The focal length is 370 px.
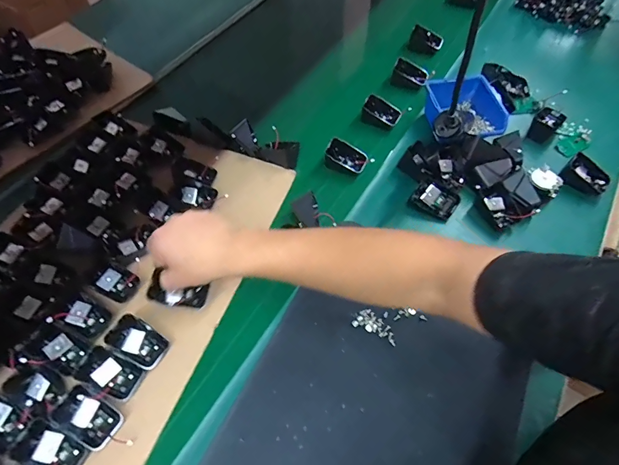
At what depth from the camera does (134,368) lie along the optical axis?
1.487 ft

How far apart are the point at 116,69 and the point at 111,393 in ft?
2.048

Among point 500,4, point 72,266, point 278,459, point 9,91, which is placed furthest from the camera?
point 500,4

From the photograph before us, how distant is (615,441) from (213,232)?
349 mm

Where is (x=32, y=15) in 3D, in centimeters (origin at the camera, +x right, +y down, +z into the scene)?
(-103.0, -80.6, 136.5)

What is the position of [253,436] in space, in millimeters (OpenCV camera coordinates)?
(-63, 231, 415)

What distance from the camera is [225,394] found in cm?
43.6

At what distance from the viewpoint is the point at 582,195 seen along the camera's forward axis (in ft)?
1.899

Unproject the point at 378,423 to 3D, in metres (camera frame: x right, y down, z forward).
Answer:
(0.078, 0.216, 0.417)

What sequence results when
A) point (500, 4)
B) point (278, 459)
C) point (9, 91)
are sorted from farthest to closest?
point (500, 4), point (9, 91), point (278, 459)

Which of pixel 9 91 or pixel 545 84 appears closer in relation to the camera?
pixel 9 91

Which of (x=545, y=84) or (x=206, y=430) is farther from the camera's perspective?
(x=545, y=84)

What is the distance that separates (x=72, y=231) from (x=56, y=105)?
29.3 cm

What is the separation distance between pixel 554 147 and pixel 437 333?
0.430 meters

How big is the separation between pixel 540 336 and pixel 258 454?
31.9 centimetres

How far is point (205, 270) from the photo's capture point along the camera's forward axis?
0.372 meters

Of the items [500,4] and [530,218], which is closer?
[530,218]

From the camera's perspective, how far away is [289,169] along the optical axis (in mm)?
617

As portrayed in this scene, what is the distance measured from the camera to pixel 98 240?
0.515 m

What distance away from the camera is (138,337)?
468 millimetres

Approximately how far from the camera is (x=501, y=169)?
581mm

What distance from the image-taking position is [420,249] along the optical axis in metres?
0.341

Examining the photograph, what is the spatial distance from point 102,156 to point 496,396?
0.674 metres
